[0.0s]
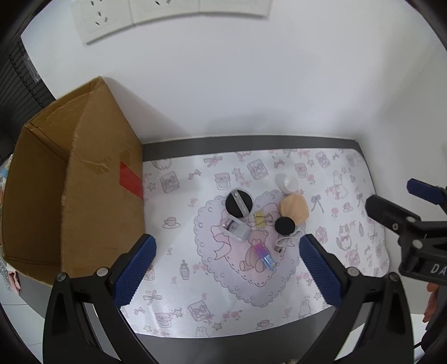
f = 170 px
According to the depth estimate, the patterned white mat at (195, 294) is 26.1 cm from the camera.
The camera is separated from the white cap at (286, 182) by 34.7 cm.
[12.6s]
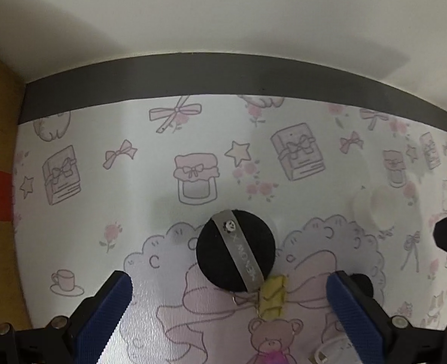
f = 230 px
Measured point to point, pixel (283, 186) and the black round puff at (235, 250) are 5.7 cm apart.
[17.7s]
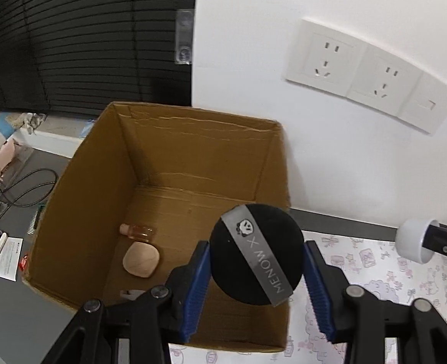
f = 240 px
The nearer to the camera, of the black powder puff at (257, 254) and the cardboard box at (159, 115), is the black powder puff.
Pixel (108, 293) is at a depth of 33.2 cm.
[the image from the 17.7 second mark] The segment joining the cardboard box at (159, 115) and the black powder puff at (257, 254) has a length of 28.8 cm.
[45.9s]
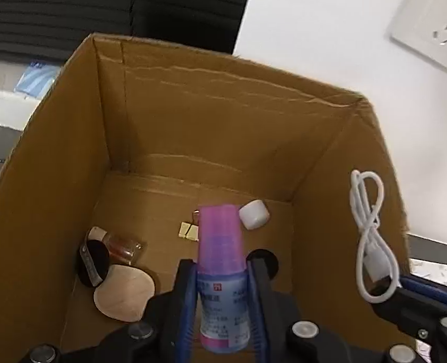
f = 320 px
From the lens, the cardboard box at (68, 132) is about 24.2 cm away.
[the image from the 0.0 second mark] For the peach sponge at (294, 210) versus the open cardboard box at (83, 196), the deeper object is the peach sponge.
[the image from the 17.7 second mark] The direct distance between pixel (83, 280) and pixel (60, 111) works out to 39.3 cm.
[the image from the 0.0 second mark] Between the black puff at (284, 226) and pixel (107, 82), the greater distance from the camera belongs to the black puff at (284, 226).
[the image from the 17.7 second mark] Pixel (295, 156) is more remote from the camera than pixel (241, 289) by 25.5 cm.
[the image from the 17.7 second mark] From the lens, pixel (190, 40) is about 25.0 cm away.
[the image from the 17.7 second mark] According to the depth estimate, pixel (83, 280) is 27.4 cm from the camera.
